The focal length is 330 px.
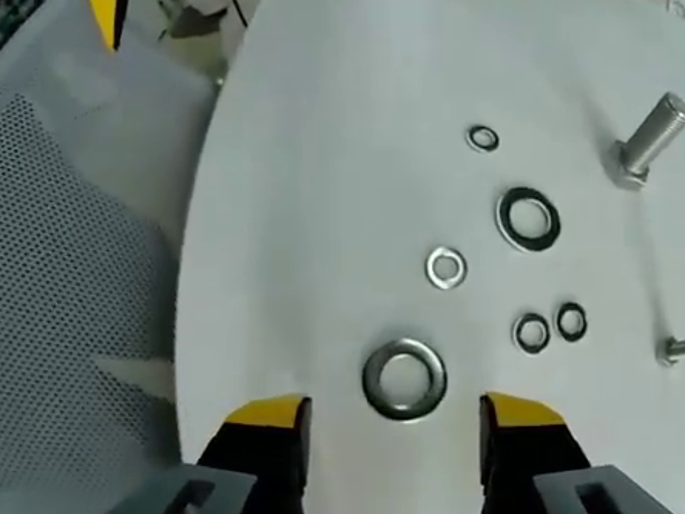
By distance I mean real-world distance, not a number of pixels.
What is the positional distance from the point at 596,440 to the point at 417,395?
0.093m

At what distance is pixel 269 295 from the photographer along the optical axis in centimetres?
15.0

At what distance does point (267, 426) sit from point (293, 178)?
124 millimetres

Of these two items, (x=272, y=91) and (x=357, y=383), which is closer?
(x=357, y=383)

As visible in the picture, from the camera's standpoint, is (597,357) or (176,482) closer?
(176,482)

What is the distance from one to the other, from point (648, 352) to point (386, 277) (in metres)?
0.145

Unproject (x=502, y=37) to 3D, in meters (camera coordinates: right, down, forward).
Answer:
(0.119, -0.173, 0.192)

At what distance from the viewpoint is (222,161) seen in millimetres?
183

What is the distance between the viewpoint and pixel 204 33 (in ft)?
2.955

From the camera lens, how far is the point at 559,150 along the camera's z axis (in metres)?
0.152

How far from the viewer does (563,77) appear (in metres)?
0.171

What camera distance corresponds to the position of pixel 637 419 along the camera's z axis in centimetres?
9.7

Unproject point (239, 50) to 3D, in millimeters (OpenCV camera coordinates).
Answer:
(-91, -172, 228)

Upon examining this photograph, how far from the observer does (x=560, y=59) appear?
0.178m

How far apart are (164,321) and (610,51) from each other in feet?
1.346

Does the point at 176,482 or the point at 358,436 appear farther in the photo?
the point at 358,436

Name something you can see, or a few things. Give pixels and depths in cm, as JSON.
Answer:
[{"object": "large bolt", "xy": [650, 138], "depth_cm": 10.5}]

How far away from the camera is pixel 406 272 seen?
14.3cm
